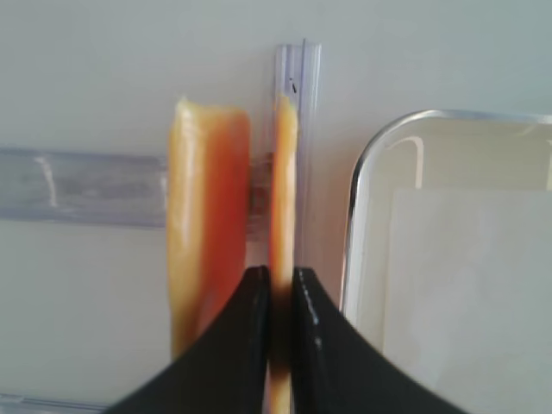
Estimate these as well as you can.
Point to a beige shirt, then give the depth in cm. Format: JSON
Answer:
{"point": null, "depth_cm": null}
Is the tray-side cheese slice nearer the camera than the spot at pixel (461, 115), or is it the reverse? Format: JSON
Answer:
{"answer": "tray-side cheese slice"}
